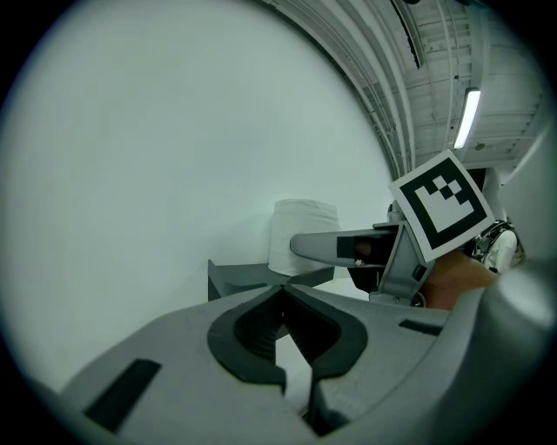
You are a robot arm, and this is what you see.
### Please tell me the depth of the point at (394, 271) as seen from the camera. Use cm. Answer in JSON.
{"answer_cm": 7.5}

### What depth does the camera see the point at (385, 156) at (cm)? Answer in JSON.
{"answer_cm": 173.4}

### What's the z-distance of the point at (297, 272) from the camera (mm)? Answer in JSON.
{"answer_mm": 153}

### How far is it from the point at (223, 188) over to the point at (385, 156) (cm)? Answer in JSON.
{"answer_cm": 266.1}

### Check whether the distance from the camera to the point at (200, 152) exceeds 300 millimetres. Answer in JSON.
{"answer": false}

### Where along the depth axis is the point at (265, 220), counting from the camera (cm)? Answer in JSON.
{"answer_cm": 22.4}

